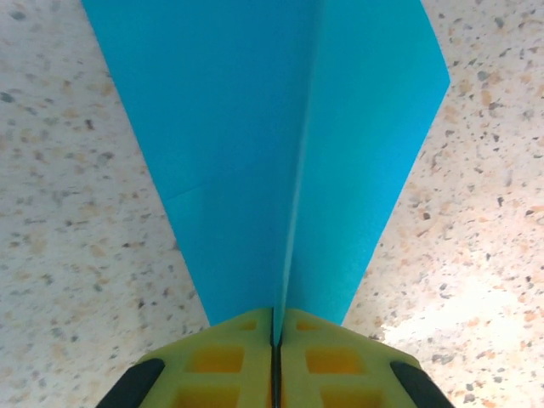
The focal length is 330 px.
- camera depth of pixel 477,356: 4 in
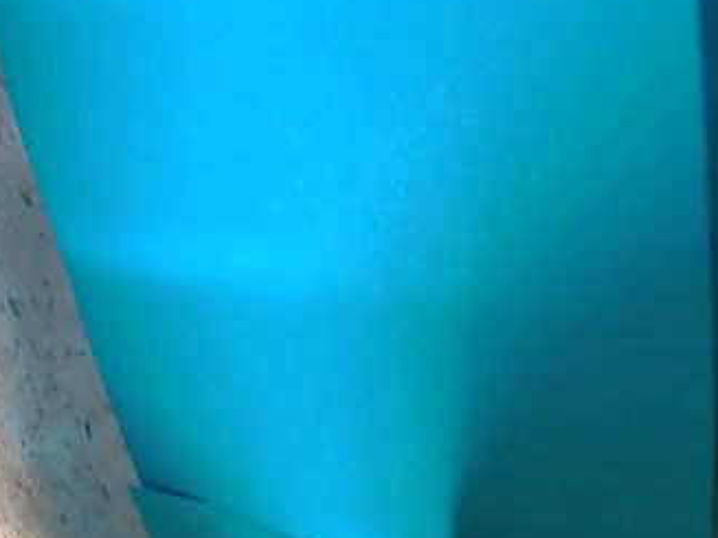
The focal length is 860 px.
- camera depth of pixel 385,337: 4 in
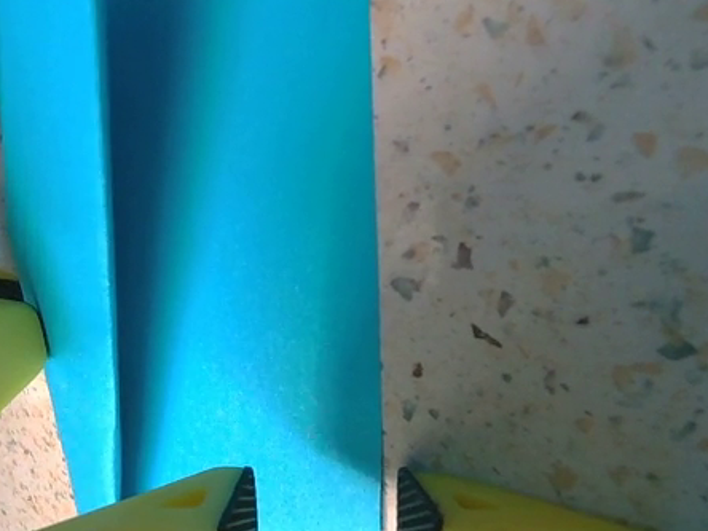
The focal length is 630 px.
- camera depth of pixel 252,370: 4 in
